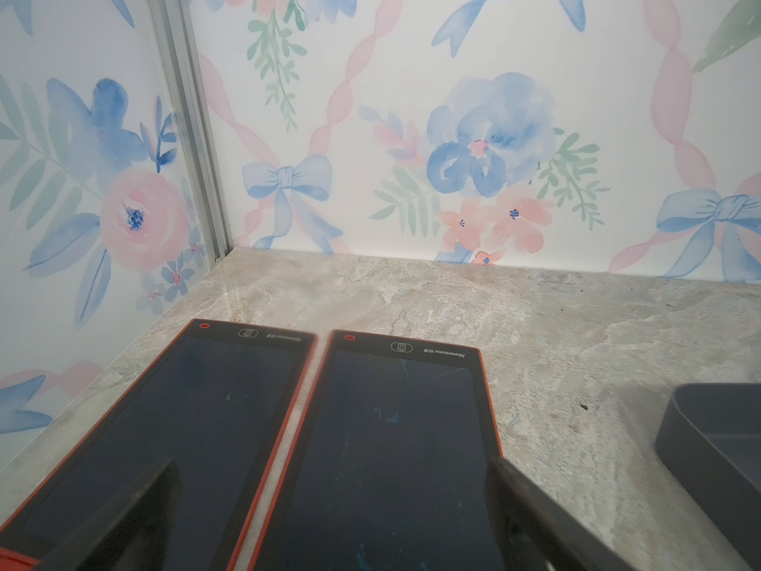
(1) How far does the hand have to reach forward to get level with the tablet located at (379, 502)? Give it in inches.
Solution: Roughly 2.3 in.
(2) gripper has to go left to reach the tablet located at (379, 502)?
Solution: Nope.
